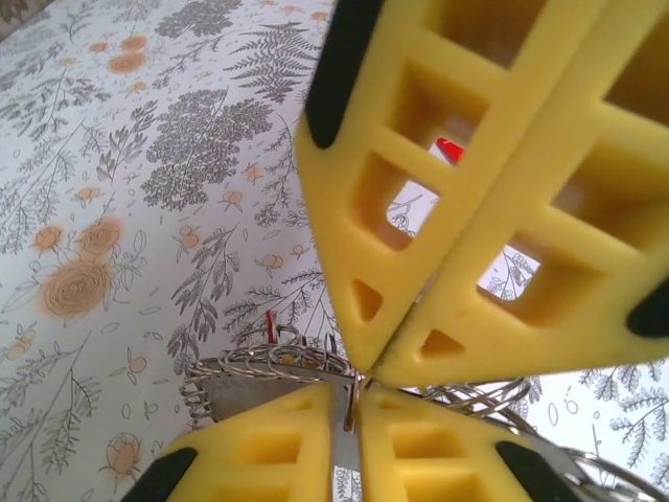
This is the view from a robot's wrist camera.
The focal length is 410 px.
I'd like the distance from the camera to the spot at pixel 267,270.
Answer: 26.8 centimetres
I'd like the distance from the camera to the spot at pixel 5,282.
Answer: 27.1 centimetres
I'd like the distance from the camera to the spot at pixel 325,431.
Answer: 7.1 centimetres
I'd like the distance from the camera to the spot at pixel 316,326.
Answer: 24.3 centimetres
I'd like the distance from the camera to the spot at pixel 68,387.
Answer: 22.7 centimetres
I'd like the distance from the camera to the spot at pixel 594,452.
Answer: 19.8 centimetres
